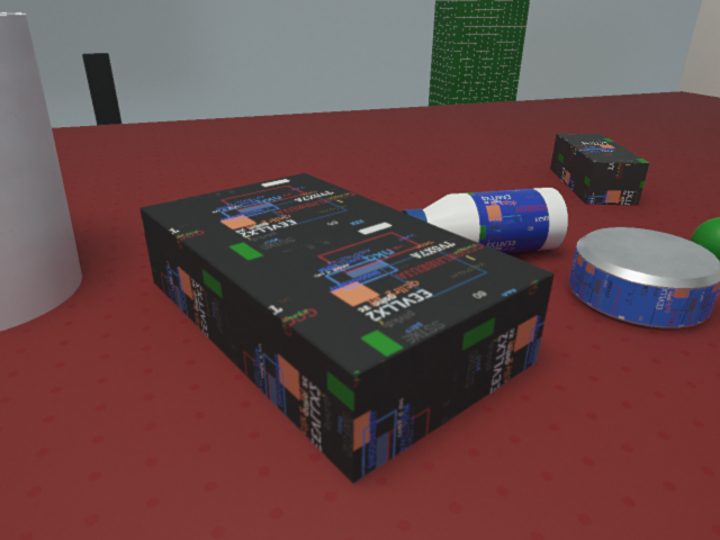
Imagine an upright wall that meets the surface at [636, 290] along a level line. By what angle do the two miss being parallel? Approx. 0 degrees
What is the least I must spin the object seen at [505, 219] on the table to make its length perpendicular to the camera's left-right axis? Approx. 77 degrees
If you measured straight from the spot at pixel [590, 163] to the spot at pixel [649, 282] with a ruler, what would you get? Approx. 237 mm
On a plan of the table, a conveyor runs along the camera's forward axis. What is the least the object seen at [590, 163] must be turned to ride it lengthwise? Approx. 2 degrees
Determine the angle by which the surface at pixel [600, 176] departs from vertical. Approx. 0 degrees
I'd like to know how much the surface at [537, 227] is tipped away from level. Approx. 81 degrees
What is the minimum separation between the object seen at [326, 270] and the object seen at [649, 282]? Approx. 72 mm
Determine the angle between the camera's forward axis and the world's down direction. Approx. 63 degrees
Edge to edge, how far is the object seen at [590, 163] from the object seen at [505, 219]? Approx. 111 mm
